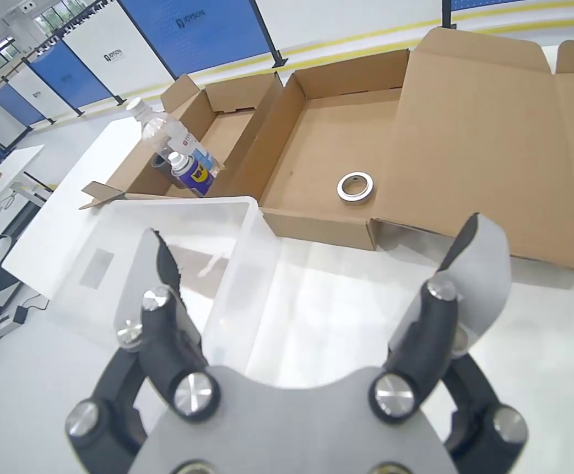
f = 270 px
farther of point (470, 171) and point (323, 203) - point (323, 203)
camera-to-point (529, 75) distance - 317 mm
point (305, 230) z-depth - 336 mm
